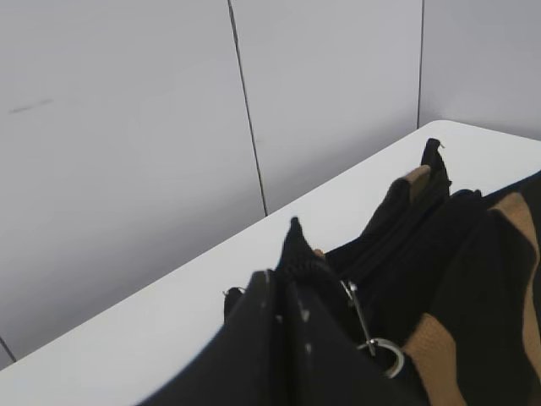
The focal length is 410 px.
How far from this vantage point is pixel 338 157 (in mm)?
806

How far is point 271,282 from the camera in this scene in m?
0.108

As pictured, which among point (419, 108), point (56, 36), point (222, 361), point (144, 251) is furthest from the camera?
point (419, 108)

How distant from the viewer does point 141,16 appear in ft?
1.636

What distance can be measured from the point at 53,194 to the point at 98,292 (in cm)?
16.1

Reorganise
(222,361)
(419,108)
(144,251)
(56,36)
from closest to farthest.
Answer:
(222,361), (56,36), (144,251), (419,108)

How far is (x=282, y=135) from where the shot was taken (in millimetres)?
700

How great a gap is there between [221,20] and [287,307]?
53.6 cm

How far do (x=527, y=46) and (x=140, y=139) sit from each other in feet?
2.124

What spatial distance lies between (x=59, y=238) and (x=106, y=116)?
0.544 feet

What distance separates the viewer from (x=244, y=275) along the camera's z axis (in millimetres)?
523

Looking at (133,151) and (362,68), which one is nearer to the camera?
(133,151)

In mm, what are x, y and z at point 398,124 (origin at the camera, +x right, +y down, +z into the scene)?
(268, -142, 890)

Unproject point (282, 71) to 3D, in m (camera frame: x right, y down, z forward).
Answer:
(0.015, -0.189, 0.654)

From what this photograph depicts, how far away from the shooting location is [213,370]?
7.1cm

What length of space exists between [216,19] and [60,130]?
0.804 feet

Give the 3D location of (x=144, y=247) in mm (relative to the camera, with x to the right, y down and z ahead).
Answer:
(-187, 82, 608)

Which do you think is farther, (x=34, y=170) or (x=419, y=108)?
(x=419, y=108)

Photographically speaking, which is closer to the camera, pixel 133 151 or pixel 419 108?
pixel 133 151

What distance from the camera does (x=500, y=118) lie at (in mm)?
790

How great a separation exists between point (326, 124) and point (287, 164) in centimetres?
10.6

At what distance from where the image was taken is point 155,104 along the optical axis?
0.547m

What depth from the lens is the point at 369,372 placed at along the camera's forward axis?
72mm
